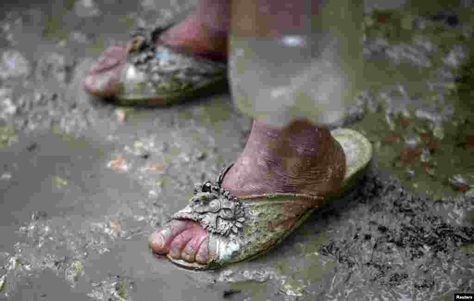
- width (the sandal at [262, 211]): 8.9 cm
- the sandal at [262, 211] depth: 72.8 cm
